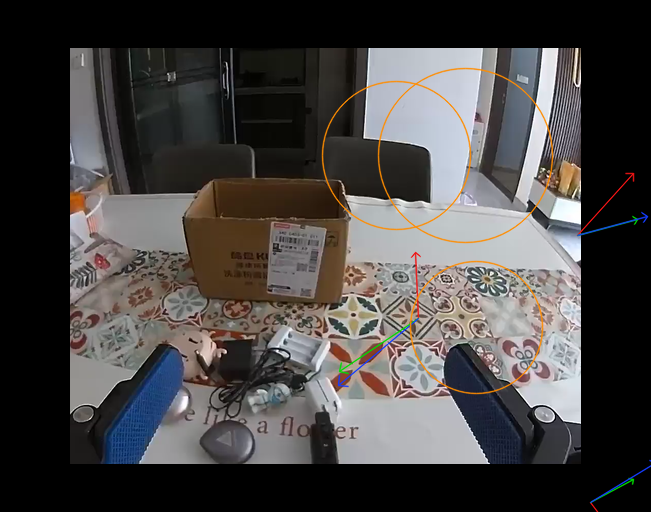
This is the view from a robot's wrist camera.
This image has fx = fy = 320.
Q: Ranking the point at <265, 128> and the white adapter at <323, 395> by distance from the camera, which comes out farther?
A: point at <265, 128>
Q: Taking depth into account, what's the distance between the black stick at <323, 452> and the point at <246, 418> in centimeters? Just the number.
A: 11.0
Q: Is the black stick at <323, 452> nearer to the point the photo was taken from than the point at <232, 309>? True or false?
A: True
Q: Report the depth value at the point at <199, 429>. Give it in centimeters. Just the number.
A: 31.3
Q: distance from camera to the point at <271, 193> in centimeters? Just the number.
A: 54.9
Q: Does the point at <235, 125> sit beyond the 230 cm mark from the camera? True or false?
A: False
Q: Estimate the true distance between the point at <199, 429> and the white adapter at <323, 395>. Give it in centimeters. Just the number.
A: 15.6
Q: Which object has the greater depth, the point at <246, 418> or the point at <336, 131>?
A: point at <336, 131>
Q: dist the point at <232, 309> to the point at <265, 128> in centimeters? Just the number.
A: 266.5
